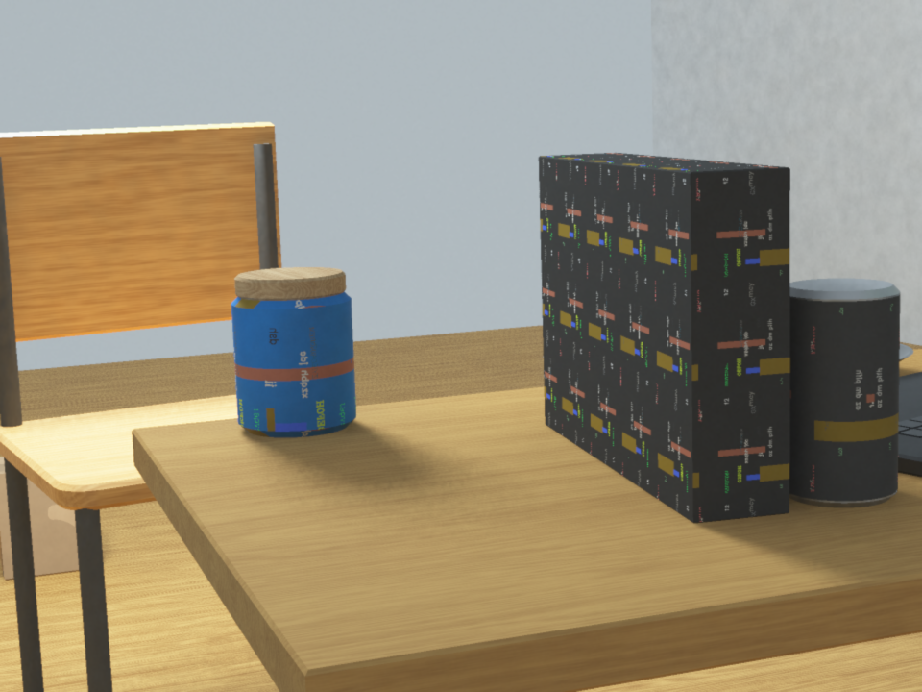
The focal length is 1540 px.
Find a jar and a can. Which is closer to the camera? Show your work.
Jar: at (293, 352), depth: about 107.2 cm
Can: at (843, 391), depth: about 84.8 cm
Compare the depths: 84.8 < 107.2
Answer: can
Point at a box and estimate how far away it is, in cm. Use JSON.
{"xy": [670, 325], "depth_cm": 85.2}
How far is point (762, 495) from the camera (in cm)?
84.9
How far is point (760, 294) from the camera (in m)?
0.83
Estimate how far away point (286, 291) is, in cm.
106.8
